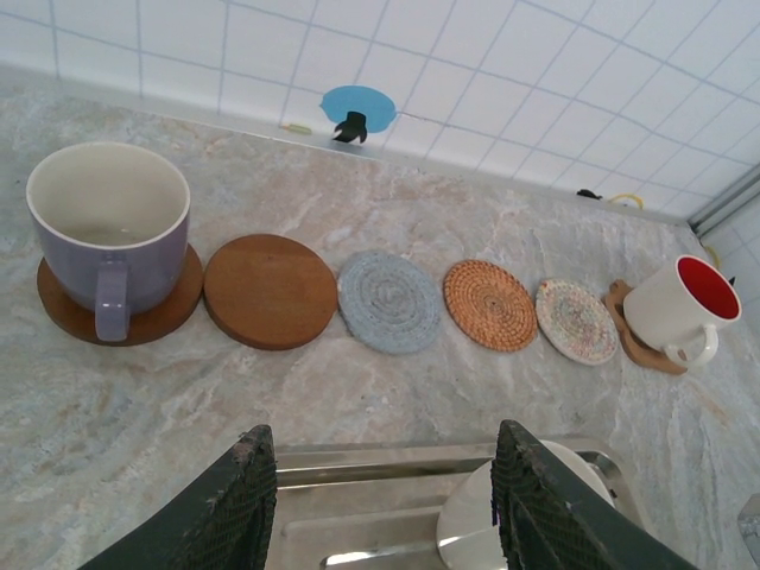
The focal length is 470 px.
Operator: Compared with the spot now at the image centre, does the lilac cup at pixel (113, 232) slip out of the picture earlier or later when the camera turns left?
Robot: later
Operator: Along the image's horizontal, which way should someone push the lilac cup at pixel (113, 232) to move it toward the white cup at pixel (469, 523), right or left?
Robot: right
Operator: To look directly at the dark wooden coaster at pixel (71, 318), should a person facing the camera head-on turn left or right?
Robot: right
